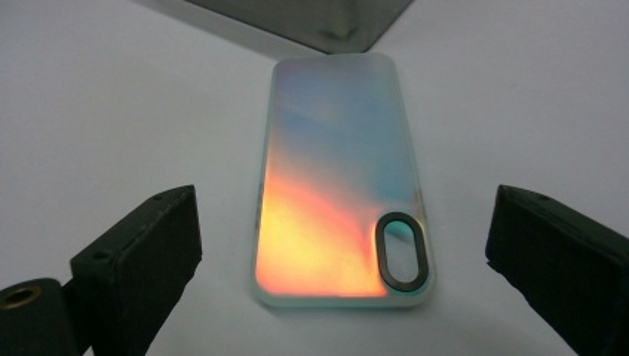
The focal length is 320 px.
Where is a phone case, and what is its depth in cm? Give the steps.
Pixel: (334, 149)
Edge pixels: (261, 180), (419, 180)
Apparent span = 419 − 261 = 158 px
Real span ≈ 7.8 cm
Distance from the camera = focal length × real span / apparent span = 320 × 7.8 / 158 = 15.8 cm
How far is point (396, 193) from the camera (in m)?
0.156
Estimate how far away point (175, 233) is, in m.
0.079
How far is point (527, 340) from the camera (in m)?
0.121
